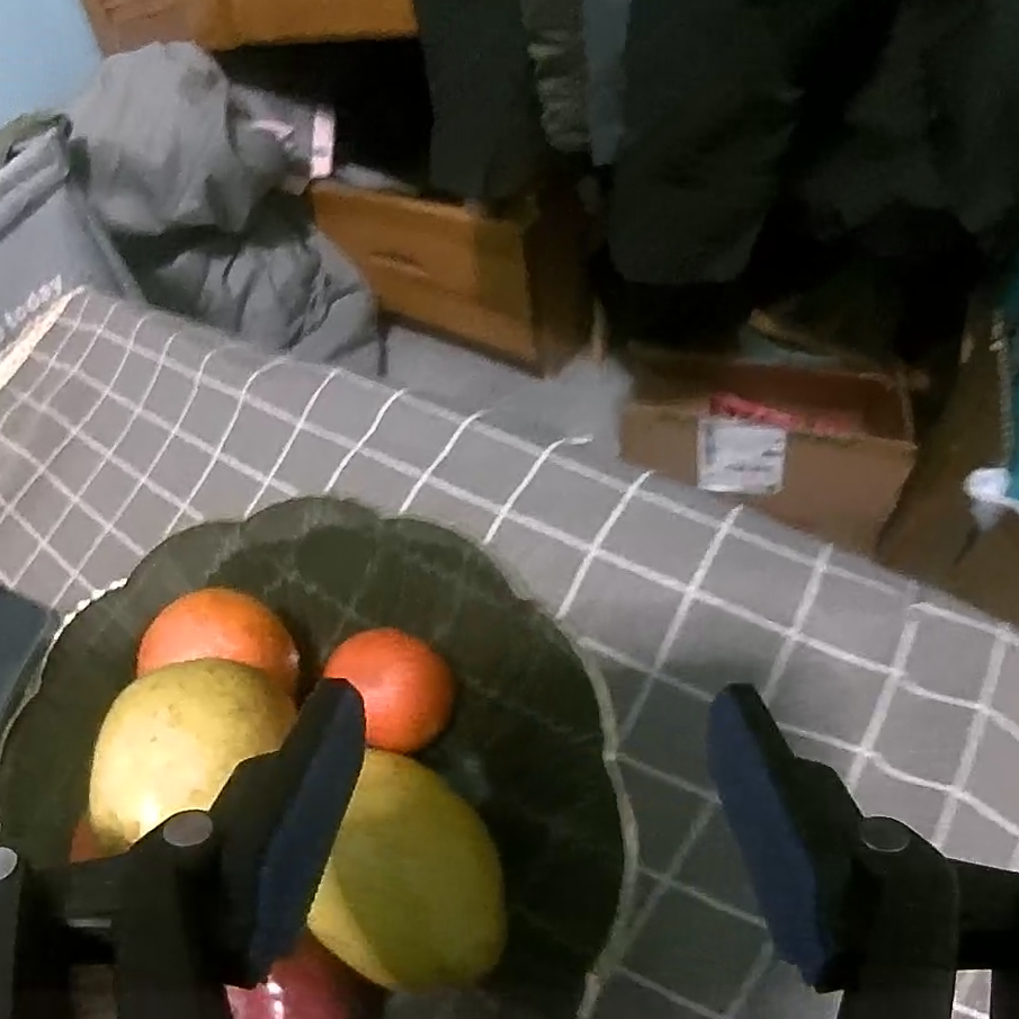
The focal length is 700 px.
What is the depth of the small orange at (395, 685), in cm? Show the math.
True size ≈ 4.5 cm
Edge pixels: (362, 632), (430, 741)
Apparent size = sqrt((430 - 362)^2 + (741 - 632)^2) = 128 px
Distance from the camera = focal length * true size / apparent size = 700 * 4.5 / 128 = 24.6 cm
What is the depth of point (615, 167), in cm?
41.1
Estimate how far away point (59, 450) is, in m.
0.358
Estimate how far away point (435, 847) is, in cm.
17.5
